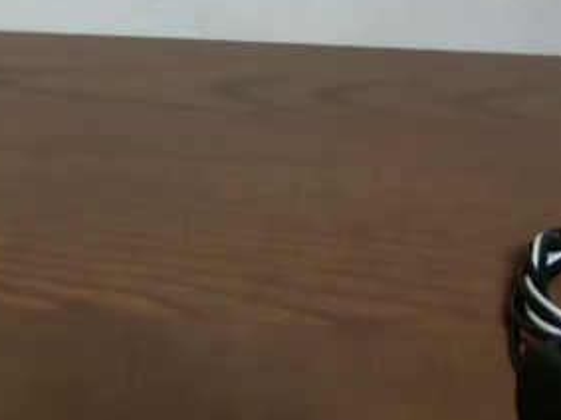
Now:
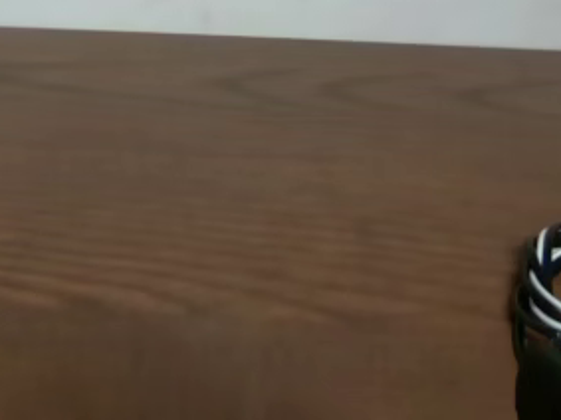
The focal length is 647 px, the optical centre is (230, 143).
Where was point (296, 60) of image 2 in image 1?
[293, 65]
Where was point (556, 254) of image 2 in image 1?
[551, 259]
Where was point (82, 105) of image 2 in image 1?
[79, 110]
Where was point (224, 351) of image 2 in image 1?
[221, 355]
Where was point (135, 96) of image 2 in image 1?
[133, 100]
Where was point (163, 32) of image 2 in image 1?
[161, 37]
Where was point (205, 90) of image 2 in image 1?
[202, 94]
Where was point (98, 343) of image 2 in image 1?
[94, 347]
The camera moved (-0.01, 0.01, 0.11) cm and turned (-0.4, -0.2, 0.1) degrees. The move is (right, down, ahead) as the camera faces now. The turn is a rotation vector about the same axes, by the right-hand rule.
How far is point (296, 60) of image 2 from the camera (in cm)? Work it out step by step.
In image 1: (293, 65)
Lens distortion: small
With the camera's turn undone = (293, 65) rotated by (0.4, 0.2, -0.1) degrees = (295, 60)
Shift in x = 295 − 296 = -1 px, too small to triangulate
Depth ≈ 56.7 cm
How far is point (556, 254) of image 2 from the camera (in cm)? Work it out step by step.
In image 1: (551, 259)
Lens distortion: small
With the camera's turn undone = (551, 259) rotated by (0.4, 0.2, -0.1) degrees = (554, 254)
Shift in x = 554 − 556 = -2 px, too small to triangulate
Depth ≈ 34.3 cm
